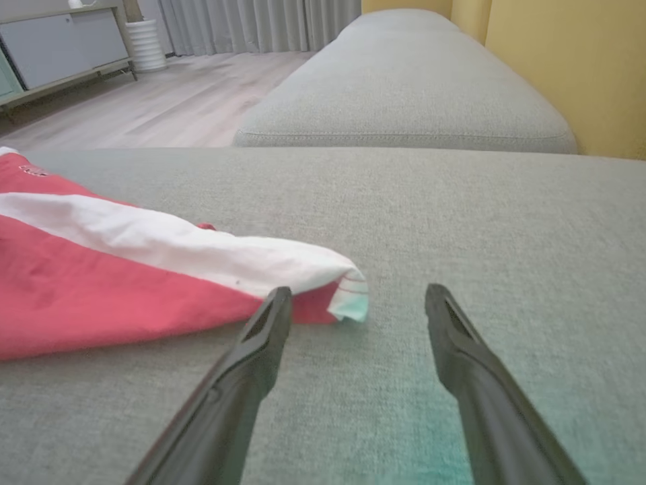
[request] Tell me the distance between the camera and the spot at 132,56. [cm]
[reply] 275.3 centimetres
[request] Tell me the distance between the camera and the spot at 455,191. [cm]
[reply] 24.4 centimetres
[request] Tell me the distance between the camera and the spot at 345,60. [cm]
[reply] 78.0 centimetres
[request] Tell me the distance between the camera and the spot at 227,409. [cm]
[reply] 6.8 centimetres
[request] Tell me the distance between the camera and the spot at 262,53. [cm]
[reply] 341.3 centimetres
[request] Tell me the distance between the camera and the spot at 274,35. [cm]
[reply] 336.6 centimetres
[request] Tell me the distance between the camera and the spot at 19,164. [cm]
[reply] 28.3 centimetres
